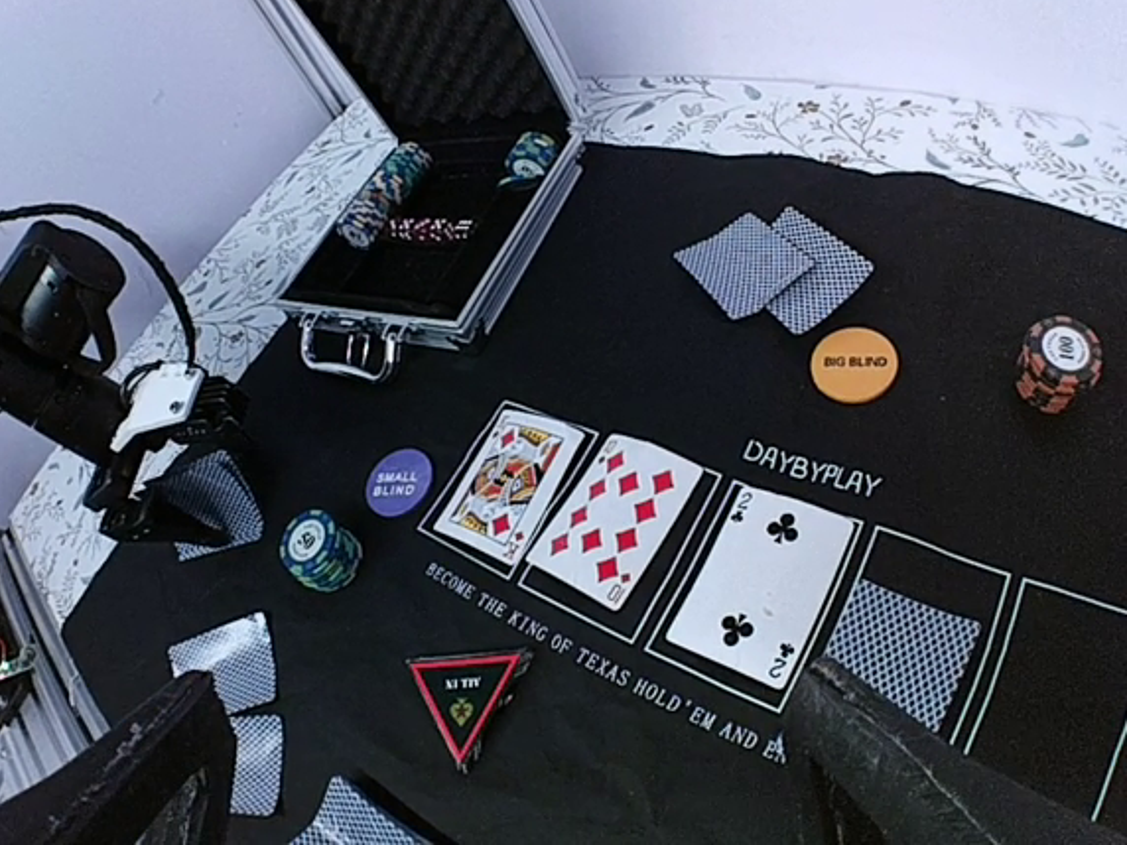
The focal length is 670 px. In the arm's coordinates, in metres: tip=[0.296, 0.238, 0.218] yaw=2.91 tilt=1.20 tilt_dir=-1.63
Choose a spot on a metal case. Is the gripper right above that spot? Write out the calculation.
Metal case: at (375, 331)
Where the gripper would land: (704, 789)
Offset right in the image ≈ -0.181 m
Offset up in the image ≈ 0.323 m
Image right, in the arm's axes = (cos(yaw), sin(yaw)) = (cos(2.91), sin(2.91)) = (-0.973, 0.230)
Image up, in the arm's axes = (-sin(yaw), cos(yaw)) = (-0.230, -0.973)
Move = offset right × image right + offset up × image up = -0.181 × (-0.973, 0.230) + 0.323 × (-0.230, -0.973) = (0.102, -0.356) m
New position = tip + move = (0.296, 0.238) + (0.102, -0.356) = (0.398, -0.118) m
Distance to move = √(0.102² + (-0.356)²) = 0.370 m
Lined up (within 0.02 m)? 0.370 ≥ 0.02, so no
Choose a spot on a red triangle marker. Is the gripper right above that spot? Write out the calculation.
Red triangle marker: at (464, 688)
Where the gripper would land: (704, 789)
Offset right in the image ≈ -0.108 m
Offset up in the image ≈ 0.061 m
Image right, in the arm's axes = (cos(yaw), sin(yaw)) = (cos(2.91), sin(2.91)) = (-0.973, 0.230)
Image up, in the arm's axes = (-sin(yaw), cos(yaw)) = (-0.230, -0.973)
Move = offset right × image right + offset up × image up = -0.108 × (-0.973, 0.230) + 0.061 × (-0.230, -0.973) = (0.091, -0.084) m
New position = tip + move = (0.296, 0.238) + (0.091, -0.084) = (0.387, 0.154) m
Distance to move = √(0.091² + (-0.084)²) = 0.124 m
Lined up (within 0.02 m)? 0.124 ≥ 0.02, so no
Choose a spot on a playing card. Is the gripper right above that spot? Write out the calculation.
Playing card: at (611, 524)
Where the gripper would land: (704, 789)
Offset right in the image ≈ -0.028 m
Offset up in the image ≈ 0.135 m
Image right, in the arm's axes = (cos(yaw), sin(yaw)) = (cos(2.91), sin(2.91)) = (-0.973, 0.230)
Image up, in the arm's axes = (-sin(yaw), cos(yaw)) = (-0.230, -0.973)
Move = offset right × image right + offset up × image up = -0.028 × (-0.973, 0.230) + 0.135 × (-0.230, -0.973) = (-0.004, -0.138) m
New position = tip + move = (0.296, 0.238) + (-0.004, -0.138) = (0.292, 0.100) m
Distance to move = √((-0.004)² + (-0.138)²) = 0.138 m
Lined up (within 0.02 m)? 0.138 ≥ 0.02, so no
